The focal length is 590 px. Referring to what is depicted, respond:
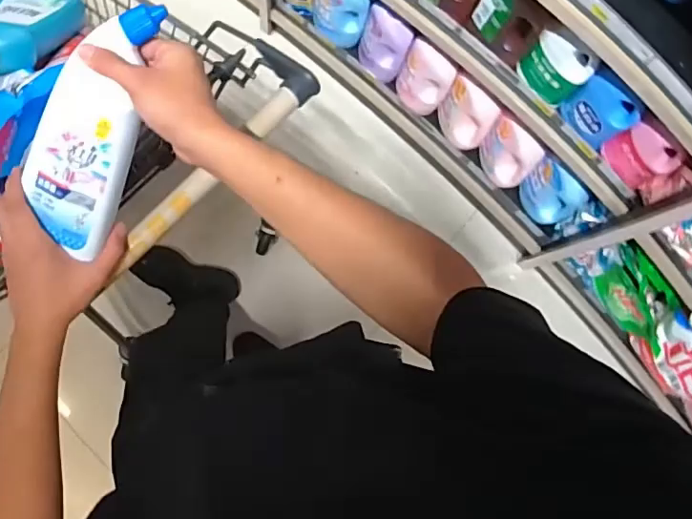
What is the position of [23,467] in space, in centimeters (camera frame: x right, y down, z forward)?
(-25.4, 18.7, 42.3)

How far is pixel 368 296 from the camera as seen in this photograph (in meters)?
0.458

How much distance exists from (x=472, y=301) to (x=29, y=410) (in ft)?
1.235

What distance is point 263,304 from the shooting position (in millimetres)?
1527

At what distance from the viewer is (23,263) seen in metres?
0.475

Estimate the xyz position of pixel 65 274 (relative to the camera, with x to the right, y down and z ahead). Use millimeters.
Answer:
(-249, 18, 487)

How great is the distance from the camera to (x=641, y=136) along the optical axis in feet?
3.298

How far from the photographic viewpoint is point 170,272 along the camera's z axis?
140.7 centimetres

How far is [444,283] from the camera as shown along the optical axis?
1.432 ft

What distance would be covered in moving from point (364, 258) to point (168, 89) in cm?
20.3

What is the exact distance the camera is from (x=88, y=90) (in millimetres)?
442

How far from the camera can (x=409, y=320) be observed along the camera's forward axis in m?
0.446

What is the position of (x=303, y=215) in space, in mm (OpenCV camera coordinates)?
(-32, -33, 444)

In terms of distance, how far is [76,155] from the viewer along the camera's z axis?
46.6 centimetres
